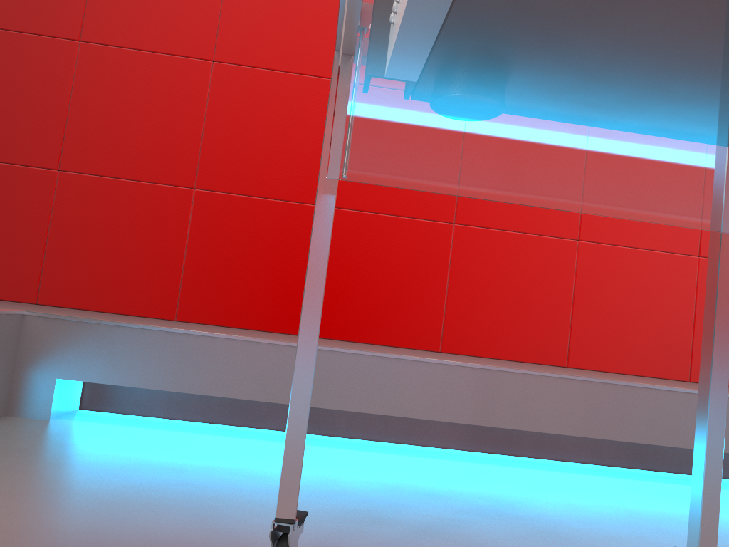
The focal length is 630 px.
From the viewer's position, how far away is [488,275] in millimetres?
2446

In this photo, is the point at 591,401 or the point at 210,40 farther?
the point at 210,40

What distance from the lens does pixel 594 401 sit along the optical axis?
5.34 feet

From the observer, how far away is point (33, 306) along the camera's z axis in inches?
80.2

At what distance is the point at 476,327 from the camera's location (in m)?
2.43

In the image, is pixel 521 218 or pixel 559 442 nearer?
pixel 559 442

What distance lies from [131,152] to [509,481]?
178 centimetres

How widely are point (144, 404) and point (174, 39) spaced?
1432mm

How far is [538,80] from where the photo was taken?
0.39 m

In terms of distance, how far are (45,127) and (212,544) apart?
6.60 feet

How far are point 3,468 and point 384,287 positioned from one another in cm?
153

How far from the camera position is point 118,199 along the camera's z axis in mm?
2348

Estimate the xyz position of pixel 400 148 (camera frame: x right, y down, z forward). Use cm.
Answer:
(3, -11, 57)

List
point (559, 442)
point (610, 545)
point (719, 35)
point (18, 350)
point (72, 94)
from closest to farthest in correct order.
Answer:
point (719, 35)
point (610, 545)
point (18, 350)
point (559, 442)
point (72, 94)

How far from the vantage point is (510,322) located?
2.44m

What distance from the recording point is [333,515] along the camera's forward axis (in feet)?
3.39

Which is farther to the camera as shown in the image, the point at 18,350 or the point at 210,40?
the point at 210,40

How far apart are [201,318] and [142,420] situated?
72 centimetres

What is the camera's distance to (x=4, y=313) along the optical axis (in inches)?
56.2

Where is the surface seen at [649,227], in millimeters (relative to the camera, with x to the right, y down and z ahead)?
(1137, -183, 2517)

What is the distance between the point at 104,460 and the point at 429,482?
66cm

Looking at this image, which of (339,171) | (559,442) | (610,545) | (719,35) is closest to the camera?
(719,35)

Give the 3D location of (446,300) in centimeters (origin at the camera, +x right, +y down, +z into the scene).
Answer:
(32, 11, 243)
